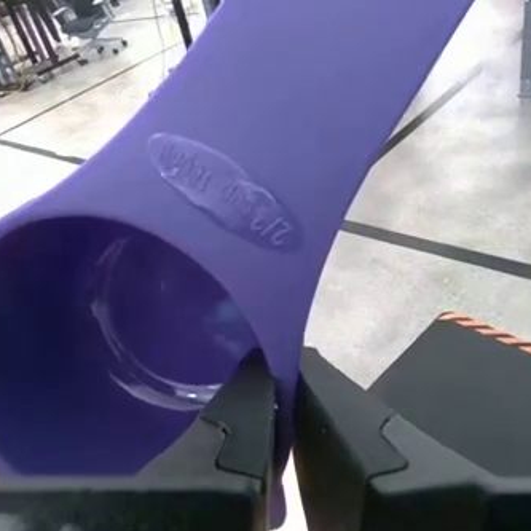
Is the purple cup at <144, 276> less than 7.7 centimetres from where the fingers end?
yes
